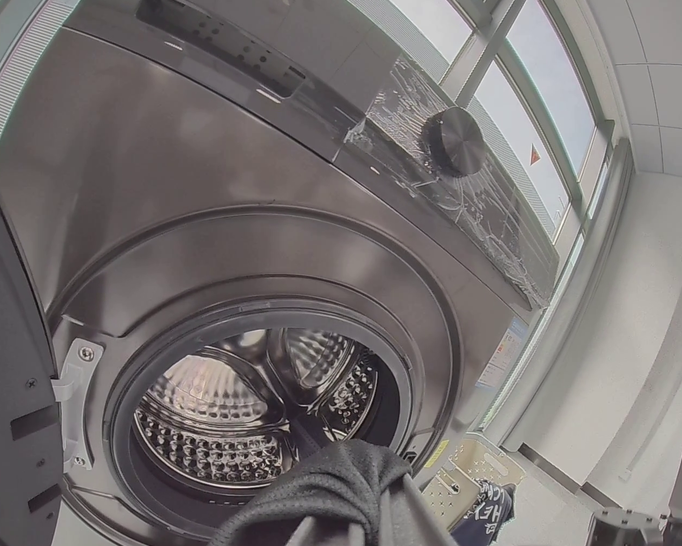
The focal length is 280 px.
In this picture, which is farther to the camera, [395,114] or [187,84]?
[395,114]

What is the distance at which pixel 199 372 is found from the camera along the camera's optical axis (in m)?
0.478

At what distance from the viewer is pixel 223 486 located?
30.4 centimetres

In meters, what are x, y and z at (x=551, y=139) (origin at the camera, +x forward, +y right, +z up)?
(1.405, 1.280, 0.876)

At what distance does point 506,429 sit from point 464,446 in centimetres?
119.6

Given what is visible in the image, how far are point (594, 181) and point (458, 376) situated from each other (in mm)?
2433

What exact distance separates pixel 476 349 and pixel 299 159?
0.289 meters

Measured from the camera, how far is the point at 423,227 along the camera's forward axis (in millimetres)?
234

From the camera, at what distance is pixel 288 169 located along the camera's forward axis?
0.182m

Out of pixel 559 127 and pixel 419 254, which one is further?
pixel 559 127

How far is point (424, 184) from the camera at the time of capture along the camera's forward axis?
0.219 meters

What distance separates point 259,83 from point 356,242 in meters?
0.132

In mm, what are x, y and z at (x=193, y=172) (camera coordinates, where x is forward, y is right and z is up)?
(160, -90, 63)

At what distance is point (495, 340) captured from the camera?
32.8cm

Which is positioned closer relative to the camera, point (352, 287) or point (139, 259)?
point (139, 259)

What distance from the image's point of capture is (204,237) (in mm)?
178

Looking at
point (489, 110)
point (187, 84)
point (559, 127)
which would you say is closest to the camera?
point (187, 84)

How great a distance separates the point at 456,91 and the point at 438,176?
3.531 feet

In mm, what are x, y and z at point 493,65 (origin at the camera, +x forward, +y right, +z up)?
(1119, 724, 1059)

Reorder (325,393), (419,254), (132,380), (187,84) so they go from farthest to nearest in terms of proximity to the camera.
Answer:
1. (325,393)
2. (419,254)
3. (132,380)
4. (187,84)

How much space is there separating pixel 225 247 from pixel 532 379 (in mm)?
2181

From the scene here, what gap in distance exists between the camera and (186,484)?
0.265 m

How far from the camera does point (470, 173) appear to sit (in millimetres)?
219
